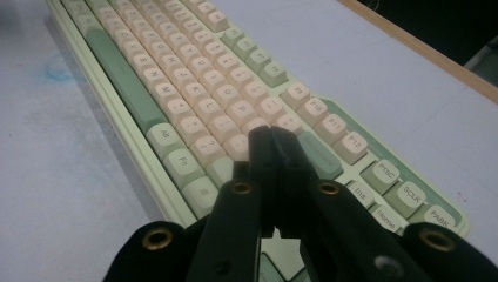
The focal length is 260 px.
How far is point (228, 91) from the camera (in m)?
0.192
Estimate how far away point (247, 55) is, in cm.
22.0
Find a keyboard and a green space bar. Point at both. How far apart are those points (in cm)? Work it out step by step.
Keyboard: pixel (190, 85), depth ~ 19.0 cm
Green space bar: pixel (143, 109), depth ~ 17.1 cm
Gap in the image plane ~ 3.4 cm
Depth gap = 19.0 - 17.1 = 1.9 cm
Straight-line distance = sqrt(gap in the image plane**2 + depth gap**2) = sqrt(3.4**2 + 1.9**2) = 3.9 cm
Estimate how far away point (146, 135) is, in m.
0.166
